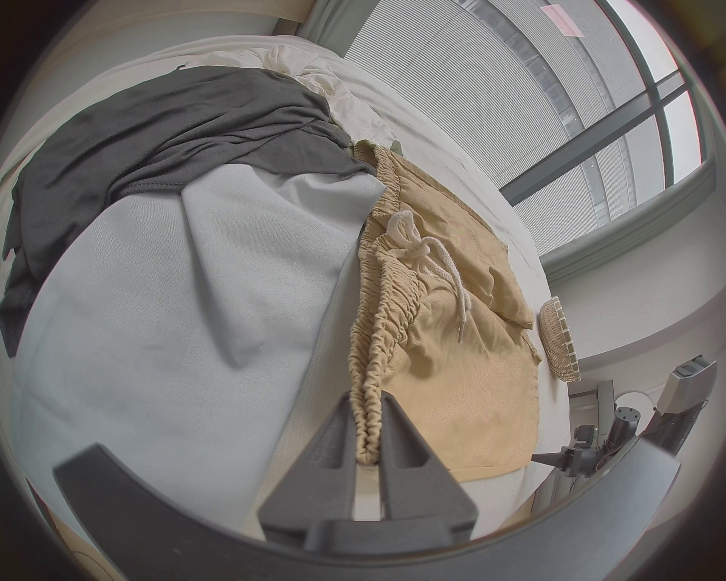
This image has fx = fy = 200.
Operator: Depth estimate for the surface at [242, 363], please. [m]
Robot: 0.093
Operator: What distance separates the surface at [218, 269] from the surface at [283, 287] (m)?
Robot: 0.039
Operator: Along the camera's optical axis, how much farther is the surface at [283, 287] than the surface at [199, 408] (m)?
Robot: 0.048
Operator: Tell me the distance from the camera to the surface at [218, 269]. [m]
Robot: 0.089
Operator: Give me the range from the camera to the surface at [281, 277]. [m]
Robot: 0.115
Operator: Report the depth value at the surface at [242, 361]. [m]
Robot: 0.093
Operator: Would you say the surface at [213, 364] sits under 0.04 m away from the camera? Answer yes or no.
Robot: No
